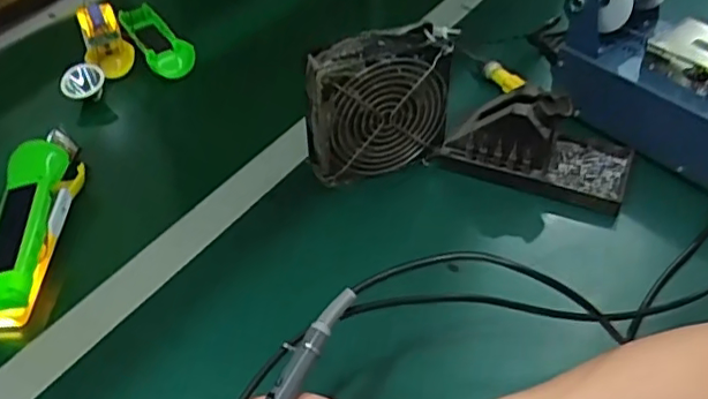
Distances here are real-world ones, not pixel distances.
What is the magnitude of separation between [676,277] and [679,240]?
0.204ft

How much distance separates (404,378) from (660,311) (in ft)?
0.601

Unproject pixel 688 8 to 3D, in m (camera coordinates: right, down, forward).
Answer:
(0.318, -0.181, 0.631)

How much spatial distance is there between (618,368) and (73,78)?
1.979 ft

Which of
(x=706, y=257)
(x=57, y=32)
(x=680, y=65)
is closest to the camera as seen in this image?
(x=706, y=257)

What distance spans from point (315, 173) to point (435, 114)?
0.124 m

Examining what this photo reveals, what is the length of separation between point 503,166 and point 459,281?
0.615 feet

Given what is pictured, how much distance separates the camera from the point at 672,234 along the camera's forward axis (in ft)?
1.762

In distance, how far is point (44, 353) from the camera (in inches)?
18.49

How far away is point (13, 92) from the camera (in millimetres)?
707

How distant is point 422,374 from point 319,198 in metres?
0.192

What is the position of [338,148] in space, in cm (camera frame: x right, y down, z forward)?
(-1.3, -4.4, 56.3)

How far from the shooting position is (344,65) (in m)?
0.512

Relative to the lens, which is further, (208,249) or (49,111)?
(49,111)

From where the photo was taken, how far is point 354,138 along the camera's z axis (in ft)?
1.836

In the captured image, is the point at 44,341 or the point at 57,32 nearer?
the point at 44,341

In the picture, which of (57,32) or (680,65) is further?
(57,32)

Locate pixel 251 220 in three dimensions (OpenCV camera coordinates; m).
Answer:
(-0.086, 0.018, 0.558)

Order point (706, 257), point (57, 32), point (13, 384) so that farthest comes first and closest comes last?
1. point (57, 32)
2. point (706, 257)
3. point (13, 384)

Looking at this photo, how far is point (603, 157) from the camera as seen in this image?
0.581m

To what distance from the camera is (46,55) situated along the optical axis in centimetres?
69.1

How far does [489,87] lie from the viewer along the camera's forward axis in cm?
67.9

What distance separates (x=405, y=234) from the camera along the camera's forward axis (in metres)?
0.573
